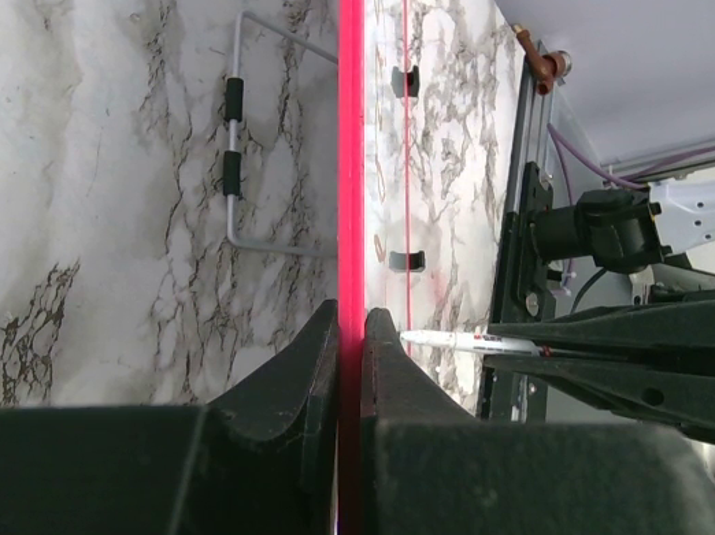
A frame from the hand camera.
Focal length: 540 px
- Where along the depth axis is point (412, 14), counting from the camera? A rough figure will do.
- 52 centimetres
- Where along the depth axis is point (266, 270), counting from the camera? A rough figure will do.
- 34 centimetres
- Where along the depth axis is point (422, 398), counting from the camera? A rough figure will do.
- 9 centimetres
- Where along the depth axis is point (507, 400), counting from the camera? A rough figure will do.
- 56 centimetres
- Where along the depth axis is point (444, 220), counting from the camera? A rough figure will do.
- 51 centimetres
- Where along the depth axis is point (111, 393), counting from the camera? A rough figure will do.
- 26 centimetres
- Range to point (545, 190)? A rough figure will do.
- 70 centimetres
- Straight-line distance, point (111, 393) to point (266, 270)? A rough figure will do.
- 12 centimetres
